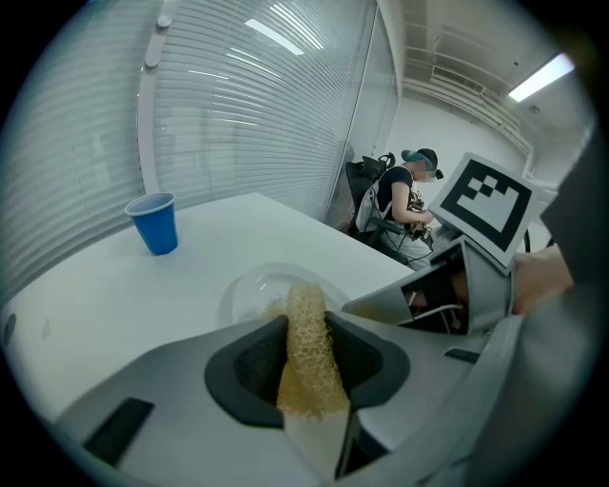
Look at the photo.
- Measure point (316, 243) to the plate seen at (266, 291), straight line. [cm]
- about 14.0cm
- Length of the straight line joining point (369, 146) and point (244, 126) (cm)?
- about 166.7cm
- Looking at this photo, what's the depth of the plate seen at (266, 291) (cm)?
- about 15.8cm
